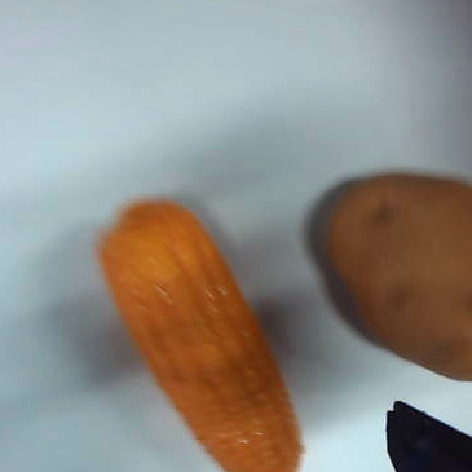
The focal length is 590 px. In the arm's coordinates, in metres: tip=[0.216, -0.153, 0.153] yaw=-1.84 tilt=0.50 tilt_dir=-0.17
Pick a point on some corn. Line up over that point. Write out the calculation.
Corn: at (202, 348)
Where the gripper would land: (205, 411)
Error right in the picture ≈ -0.001 m
Error up in the picture ≈ 0.023 m
Picture right, in the arm's axes = (cos(yaw), sin(yaw)) = (cos(-1.84), sin(-1.84)) = (-0.266, -0.964)
Picture up, in the arm's axes = (-sin(yaw), cos(yaw)) = (0.964, -0.266)
Move = error right × picture right + error up × picture up = -0.001 × (-0.266, -0.964) + 0.023 × (0.964, -0.266) = (0.022, -0.005) m
Target = tip + move = (0.216, -0.153) + (0.022, -0.005) = (0.238, -0.158) m
Length of the move = √(0.022² + (-0.005)²) = 0.023 m
Lined up before the move (within 0.02 m)? 0.023 ≥ 0.02, so no
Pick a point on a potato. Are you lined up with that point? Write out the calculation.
Potato: at (431, 273)
Where the gripper would land: (205, 411)
Error right in the picture ≈ 0.080 m
Error up in the picture ≈ 0.048 m
Picture right, in the arm's axes = (cos(yaw), sin(yaw)) = (cos(-1.84), sin(-1.84)) = (-0.266, -0.964)
Picture up, in the arm's axes = (-sin(yaw), cos(yaw)) = (0.964, -0.266)
Move = error right × picture right + error up × picture up = 0.080 × (-0.266, -0.964) + 0.048 × (0.964, -0.266) = (0.025, -0.090) m
Target = tip + move = (0.216, -0.153) + (0.025, -0.090) = (0.241, -0.243) m
Length of the move = √(0.025² + (-0.090)²) = 0.093 m
Lined up (within 0.02 m)? 0.093 ≥ 0.02, so no
